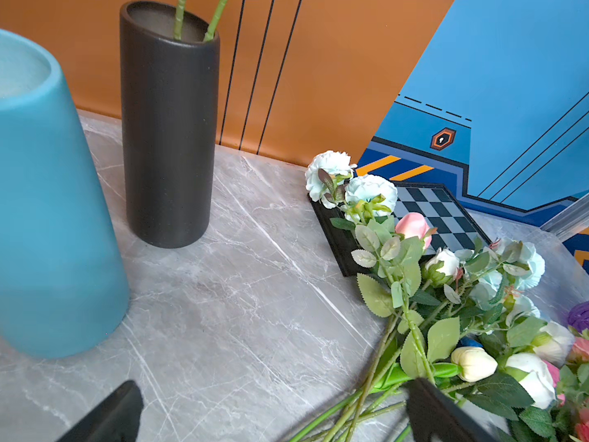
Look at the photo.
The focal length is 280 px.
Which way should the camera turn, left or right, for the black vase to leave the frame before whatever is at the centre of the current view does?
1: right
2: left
1
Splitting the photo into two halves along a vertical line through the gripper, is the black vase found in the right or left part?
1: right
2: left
2
